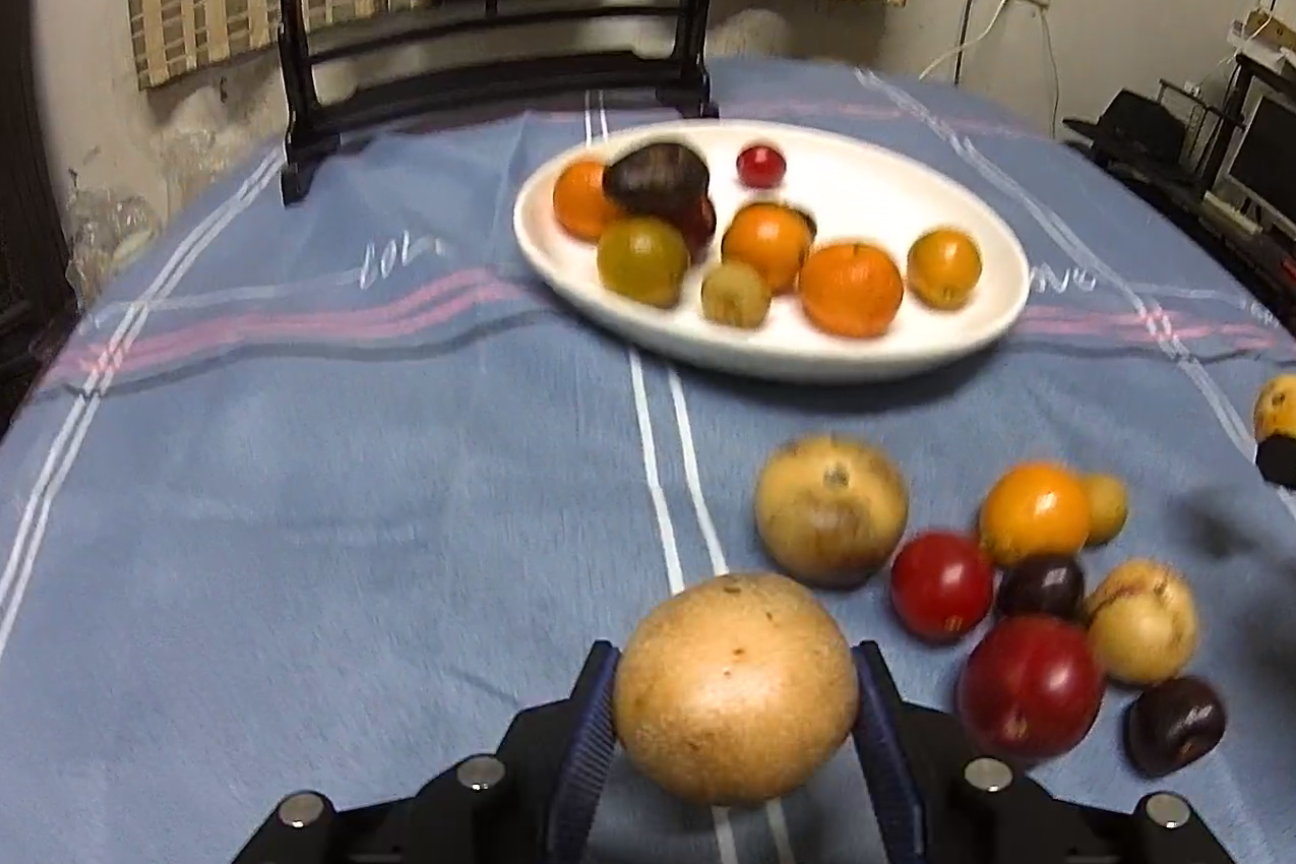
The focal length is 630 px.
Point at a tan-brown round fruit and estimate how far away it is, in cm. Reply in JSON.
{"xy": [734, 687], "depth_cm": 9.6}
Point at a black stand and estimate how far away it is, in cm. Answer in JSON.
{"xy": [678, 77], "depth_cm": 45.1}
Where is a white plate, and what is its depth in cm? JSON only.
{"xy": [864, 192], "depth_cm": 35.3}
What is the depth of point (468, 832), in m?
0.063
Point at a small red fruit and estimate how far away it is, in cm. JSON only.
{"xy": [943, 572], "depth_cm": 16.1}
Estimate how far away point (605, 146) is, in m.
0.321
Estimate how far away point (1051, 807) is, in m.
0.067
